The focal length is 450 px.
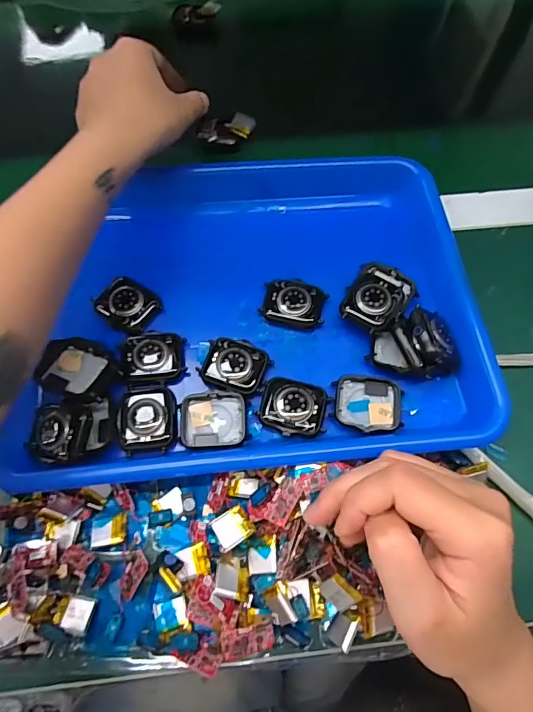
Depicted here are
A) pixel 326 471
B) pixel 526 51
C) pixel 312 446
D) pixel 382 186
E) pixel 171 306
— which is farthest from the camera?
pixel 526 51

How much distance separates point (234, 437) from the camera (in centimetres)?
28.9

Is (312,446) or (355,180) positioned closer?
(312,446)

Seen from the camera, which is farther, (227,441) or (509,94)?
(509,94)

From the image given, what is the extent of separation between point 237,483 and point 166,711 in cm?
22.6

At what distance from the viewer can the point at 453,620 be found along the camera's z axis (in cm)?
17.7

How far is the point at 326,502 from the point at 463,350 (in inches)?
6.31

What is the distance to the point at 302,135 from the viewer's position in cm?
174.8

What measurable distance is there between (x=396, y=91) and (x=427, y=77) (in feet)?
0.390

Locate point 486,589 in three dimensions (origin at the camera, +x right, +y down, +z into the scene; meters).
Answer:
(0.088, 0.094, 0.179)

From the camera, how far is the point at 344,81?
5.673ft

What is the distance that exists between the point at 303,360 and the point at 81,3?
1.935ft

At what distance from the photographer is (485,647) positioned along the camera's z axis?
0.610 ft

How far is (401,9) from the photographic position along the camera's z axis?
161.6cm

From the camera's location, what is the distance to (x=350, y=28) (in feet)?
5.399

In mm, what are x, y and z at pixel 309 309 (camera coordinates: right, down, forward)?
(32, -34, 324)

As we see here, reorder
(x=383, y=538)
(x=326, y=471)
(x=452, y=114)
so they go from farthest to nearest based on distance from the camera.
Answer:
(x=452, y=114) > (x=326, y=471) > (x=383, y=538)

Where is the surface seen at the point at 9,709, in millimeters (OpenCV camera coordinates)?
(-388, 532, 672)

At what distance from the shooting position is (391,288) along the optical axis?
31.7 cm

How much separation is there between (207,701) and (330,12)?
1951 mm

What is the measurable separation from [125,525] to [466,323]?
10.39 inches

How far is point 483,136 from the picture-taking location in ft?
5.404

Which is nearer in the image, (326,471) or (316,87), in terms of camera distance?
(326,471)
